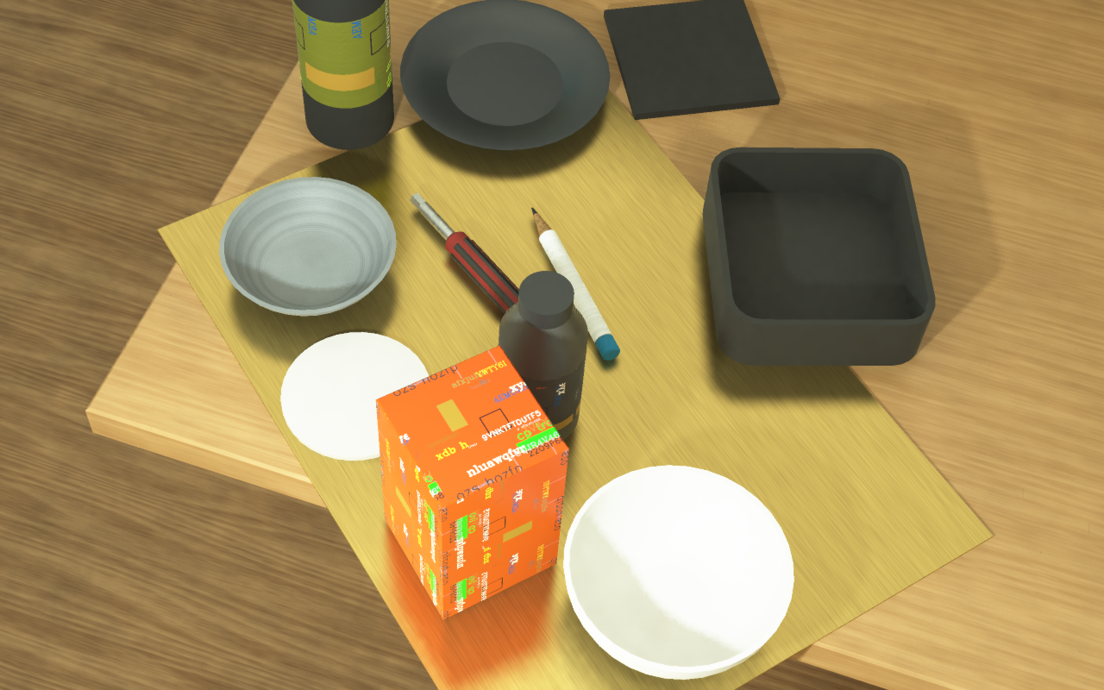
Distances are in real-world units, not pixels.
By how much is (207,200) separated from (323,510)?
435 mm

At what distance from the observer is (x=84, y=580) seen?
5.112ft

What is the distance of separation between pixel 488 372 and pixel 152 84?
1250 mm

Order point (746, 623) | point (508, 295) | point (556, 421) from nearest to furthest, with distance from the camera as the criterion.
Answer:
point (746, 623), point (556, 421), point (508, 295)

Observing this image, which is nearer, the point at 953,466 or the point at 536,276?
the point at 536,276

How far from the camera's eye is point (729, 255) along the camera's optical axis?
103.3 centimetres

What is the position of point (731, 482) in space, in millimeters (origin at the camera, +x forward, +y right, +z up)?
(880, 99, -76)

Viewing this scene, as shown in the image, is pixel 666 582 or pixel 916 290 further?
pixel 916 290

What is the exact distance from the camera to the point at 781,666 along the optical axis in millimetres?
1541

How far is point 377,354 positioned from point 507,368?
0.558 ft

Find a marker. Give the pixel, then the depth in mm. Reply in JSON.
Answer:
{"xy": [581, 291], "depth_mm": 999}

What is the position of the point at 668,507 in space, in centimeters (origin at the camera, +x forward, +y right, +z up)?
(90.0, 6.5, -9.1)

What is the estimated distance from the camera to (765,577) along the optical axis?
875 mm

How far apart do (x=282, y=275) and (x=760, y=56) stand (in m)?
0.380

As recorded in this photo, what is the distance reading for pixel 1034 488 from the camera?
0.948 metres

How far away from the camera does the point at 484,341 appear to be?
3.242 feet

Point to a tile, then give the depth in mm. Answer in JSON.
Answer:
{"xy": [690, 58], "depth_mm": 1133}

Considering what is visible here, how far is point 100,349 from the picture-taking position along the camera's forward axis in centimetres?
171.5

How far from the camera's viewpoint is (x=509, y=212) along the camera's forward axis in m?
1.049
